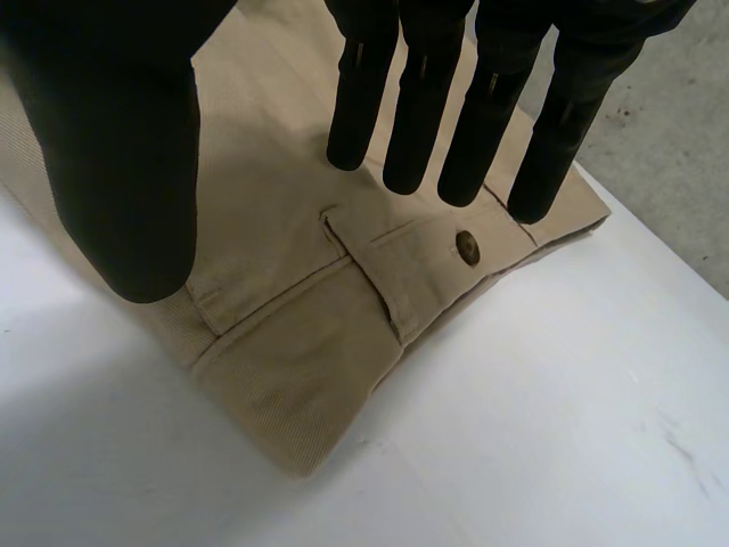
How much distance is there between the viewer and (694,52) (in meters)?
0.492

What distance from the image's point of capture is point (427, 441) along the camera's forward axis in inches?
7.88

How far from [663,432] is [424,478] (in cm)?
19.6

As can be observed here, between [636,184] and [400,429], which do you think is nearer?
[400,429]

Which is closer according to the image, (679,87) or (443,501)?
(443,501)

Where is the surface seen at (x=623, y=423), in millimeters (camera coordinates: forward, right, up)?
(271, 160, -94)

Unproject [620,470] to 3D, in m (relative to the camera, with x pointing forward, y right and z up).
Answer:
(0.246, 0.144, -0.111)

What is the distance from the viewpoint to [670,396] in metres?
0.317

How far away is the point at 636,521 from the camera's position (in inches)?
9.14

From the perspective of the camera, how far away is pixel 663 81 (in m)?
0.514

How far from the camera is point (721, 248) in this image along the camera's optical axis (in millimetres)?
522

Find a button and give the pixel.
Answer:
[467,247]

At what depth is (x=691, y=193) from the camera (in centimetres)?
52.5

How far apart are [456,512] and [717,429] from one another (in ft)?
0.846

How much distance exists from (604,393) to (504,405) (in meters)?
0.091

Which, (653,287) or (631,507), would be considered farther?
(653,287)

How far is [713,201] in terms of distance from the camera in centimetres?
51.5

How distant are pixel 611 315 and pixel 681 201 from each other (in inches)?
11.69
